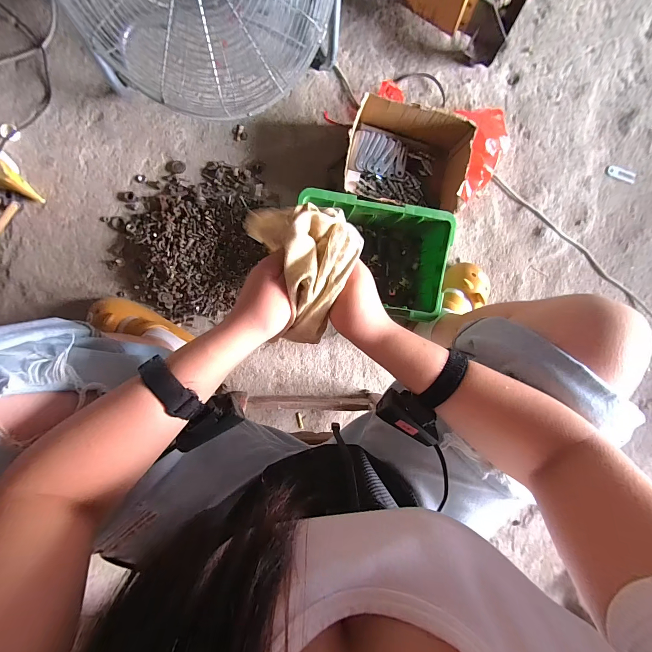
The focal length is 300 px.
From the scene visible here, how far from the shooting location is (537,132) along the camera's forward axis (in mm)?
801

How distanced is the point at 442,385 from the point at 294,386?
53.5cm

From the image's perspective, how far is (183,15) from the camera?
567 millimetres

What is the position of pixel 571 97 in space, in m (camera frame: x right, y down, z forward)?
(0.652, -0.607, 0.803)

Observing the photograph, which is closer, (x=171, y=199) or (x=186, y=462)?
(x=186, y=462)

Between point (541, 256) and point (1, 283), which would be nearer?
point (1, 283)

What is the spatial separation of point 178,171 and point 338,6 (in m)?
0.469

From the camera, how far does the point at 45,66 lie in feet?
2.213

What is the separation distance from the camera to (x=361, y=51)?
0.741 m

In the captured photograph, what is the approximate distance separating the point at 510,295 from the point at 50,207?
3.841ft

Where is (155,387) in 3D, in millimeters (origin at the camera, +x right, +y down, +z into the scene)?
(-155, 55, 275)

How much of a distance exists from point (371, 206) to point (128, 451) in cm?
58.0

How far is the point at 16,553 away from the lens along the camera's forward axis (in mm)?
186

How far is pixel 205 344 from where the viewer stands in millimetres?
289

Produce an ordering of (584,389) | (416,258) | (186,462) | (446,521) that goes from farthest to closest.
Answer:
(416,258)
(186,462)
(584,389)
(446,521)

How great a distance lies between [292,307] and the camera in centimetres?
31.1

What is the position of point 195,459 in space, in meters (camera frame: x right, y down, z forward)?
(-0.150, 0.154, 0.348)

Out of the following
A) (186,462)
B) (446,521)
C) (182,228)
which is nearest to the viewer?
(446,521)

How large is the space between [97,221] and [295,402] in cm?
63.7

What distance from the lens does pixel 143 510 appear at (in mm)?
308

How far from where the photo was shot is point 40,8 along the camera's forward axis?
0.655 m

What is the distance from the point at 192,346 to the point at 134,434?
89 millimetres

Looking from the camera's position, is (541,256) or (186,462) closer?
(186,462)
